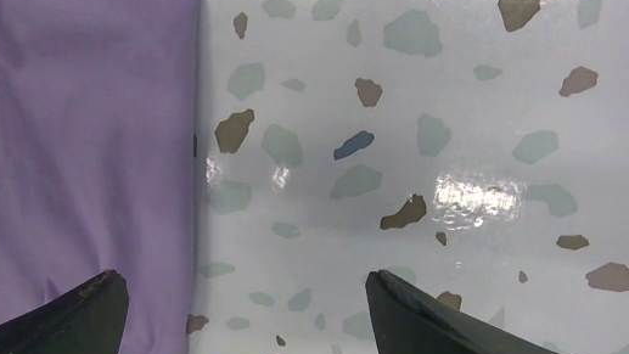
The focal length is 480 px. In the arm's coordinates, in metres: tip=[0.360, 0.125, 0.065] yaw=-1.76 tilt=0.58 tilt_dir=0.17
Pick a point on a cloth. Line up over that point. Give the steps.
Cloth: at (38, 44)
Where the gripper would land: (275, 223)
Offset right in the image: about -0.093 m
Offset up in the image: about 0.071 m
Image right, in the arm's axes = (cos(yaw), sin(yaw)) = (cos(-1.76), sin(-1.76)) = (-0.188, -0.982)
Image up, in the arm's axes = (-sin(yaw), cos(yaw)) = (0.982, -0.188)
Move = offset right * image right + offset up * image up = -0.093 * (-0.188, -0.982) + 0.071 * (0.982, -0.188) = (0.087, 0.078) m
Target = tip + move = (0.360, 0.125) + (0.087, 0.078) = (0.447, 0.203) m
Length of the move = sqrt(0.087^2 + 0.078^2) = 0.117 m
Lined up before moving (within 0.02 m)? 0.117 >= 0.02, so no
